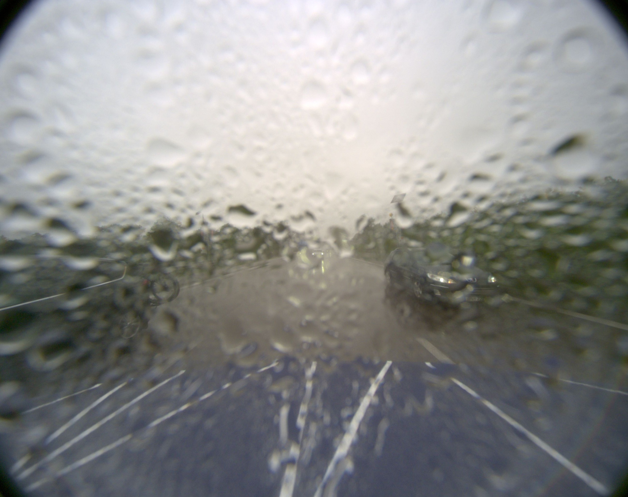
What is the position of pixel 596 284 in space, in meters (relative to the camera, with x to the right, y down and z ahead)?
(6.53, 0.76, 5.11)

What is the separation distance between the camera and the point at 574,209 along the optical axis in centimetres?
2532

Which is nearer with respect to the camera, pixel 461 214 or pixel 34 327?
pixel 34 327

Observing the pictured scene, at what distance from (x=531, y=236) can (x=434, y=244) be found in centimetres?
559

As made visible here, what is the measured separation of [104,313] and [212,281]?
934 cm

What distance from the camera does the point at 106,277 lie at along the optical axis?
3.68 metres

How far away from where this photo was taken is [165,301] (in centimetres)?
510

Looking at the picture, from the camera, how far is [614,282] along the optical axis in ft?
16.2

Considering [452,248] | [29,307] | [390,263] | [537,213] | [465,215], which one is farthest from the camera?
[465,215]

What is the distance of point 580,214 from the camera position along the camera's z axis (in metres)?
23.8

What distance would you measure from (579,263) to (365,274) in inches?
331

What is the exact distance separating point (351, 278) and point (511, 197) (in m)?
33.0

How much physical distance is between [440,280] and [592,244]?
3563 millimetres

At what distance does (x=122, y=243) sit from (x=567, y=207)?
4497cm

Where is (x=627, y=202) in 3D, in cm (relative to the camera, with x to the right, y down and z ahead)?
(2961, -460, 2094)

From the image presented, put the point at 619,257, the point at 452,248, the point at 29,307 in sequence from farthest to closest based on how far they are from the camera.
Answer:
the point at 452,248 > the point at 619,257 > the point at 29,307

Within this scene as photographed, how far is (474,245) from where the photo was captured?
9.04 metres

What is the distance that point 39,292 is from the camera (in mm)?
2906

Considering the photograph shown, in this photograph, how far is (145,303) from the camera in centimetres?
471

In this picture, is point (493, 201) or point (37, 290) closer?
point (37, 290)

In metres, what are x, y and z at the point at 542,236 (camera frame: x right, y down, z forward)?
(7.44, -0.49, 7.20)

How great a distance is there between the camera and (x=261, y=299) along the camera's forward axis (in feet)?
24.8

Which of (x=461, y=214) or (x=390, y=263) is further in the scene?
(x=461, y=214)
